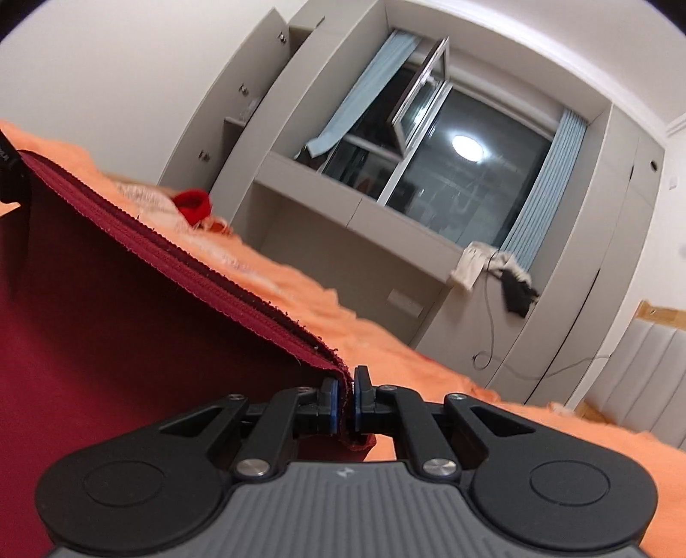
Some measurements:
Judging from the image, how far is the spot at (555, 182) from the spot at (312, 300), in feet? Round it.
7 feet.
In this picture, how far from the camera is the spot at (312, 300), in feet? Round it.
4 feet.
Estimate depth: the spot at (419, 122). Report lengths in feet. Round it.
7 feet.
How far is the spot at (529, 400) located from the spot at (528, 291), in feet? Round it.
2 feet.
